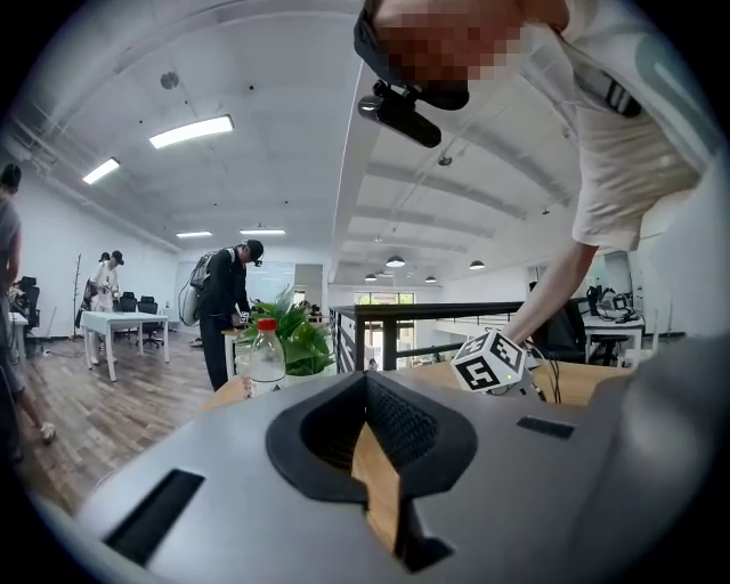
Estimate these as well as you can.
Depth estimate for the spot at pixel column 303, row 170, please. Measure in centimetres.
Somewhere near 301.0 cm.

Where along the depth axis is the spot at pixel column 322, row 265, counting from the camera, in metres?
Depth: 5.692 m.

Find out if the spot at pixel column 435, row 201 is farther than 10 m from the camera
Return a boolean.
false

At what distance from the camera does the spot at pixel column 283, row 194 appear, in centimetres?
Depth: 372.1 cm.

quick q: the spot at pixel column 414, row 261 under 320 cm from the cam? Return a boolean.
false

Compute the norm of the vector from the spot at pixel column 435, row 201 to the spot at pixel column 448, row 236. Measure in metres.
About 2.244 m, straight-line.

